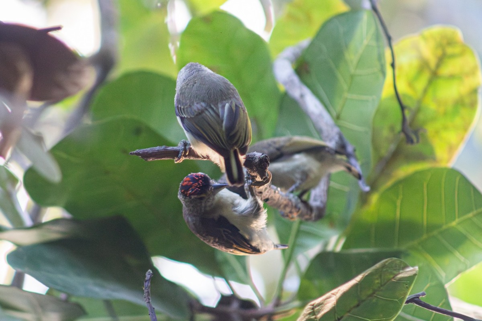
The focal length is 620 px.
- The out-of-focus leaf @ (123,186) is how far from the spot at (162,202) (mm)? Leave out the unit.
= 26
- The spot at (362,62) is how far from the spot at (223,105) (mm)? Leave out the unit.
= 190
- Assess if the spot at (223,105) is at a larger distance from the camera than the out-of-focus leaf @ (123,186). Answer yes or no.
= no
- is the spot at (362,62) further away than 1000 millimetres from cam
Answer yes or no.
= no
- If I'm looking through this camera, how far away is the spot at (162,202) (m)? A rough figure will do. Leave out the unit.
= 0.40
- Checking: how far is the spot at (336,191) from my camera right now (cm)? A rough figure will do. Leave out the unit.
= 46
